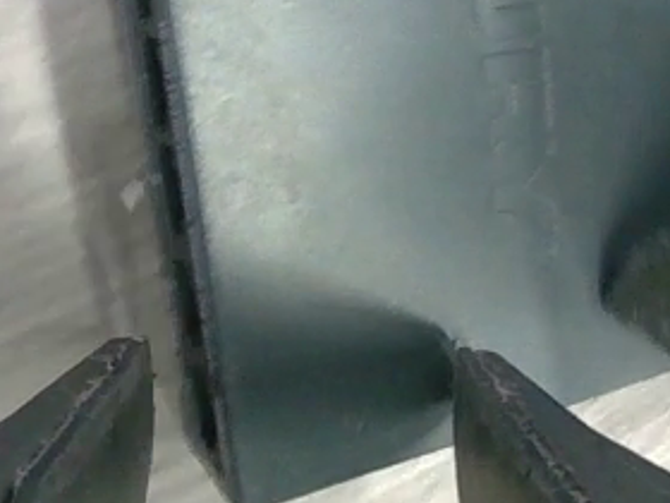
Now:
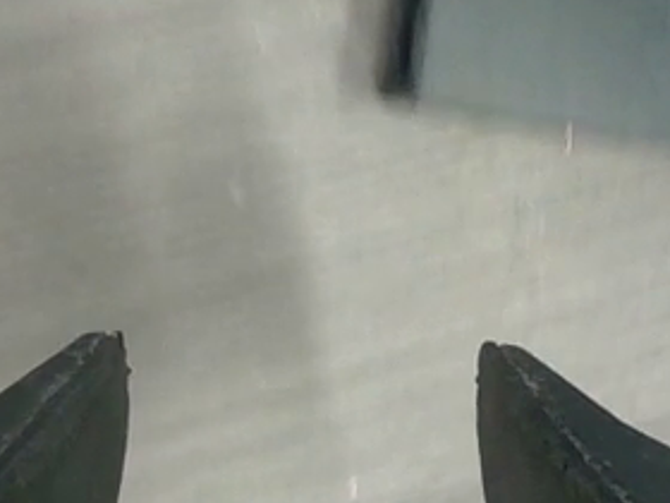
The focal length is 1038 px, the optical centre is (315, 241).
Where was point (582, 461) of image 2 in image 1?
on the gripper
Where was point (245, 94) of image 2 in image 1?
out of view
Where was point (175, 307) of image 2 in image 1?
out of view
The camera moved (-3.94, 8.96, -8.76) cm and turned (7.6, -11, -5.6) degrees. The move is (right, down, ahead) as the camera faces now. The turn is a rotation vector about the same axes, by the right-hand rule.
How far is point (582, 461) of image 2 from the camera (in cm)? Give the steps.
Same point in image 1: it moves with the camera, so can't triangulate
Estimated depth: about 9.7 cm
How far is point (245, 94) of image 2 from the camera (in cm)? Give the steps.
Same point in image 1: out of view, so can't triangulate
Estimated depth: about 23.3 cm
